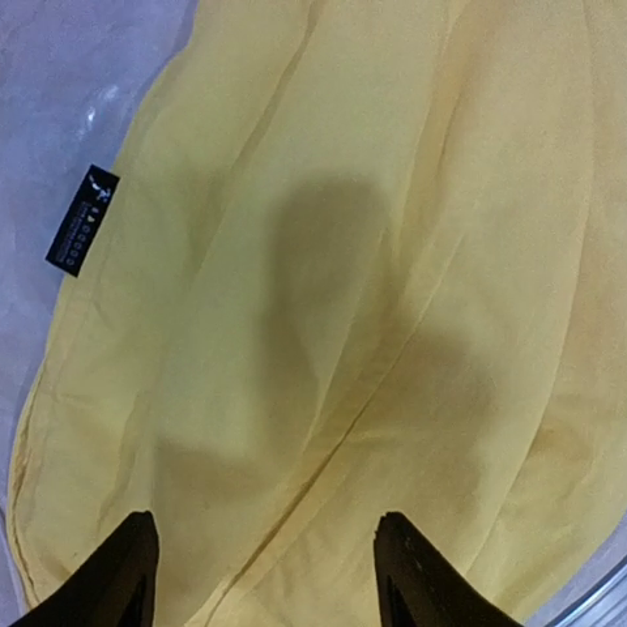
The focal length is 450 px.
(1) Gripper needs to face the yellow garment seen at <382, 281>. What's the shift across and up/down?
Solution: Right 36 millimeters, up 37 millimeters.
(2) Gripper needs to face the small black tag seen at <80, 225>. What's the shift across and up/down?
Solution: Left 65 millimeters, up 52 millimeters.
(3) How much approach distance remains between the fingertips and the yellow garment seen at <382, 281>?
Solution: 66 millimeters.
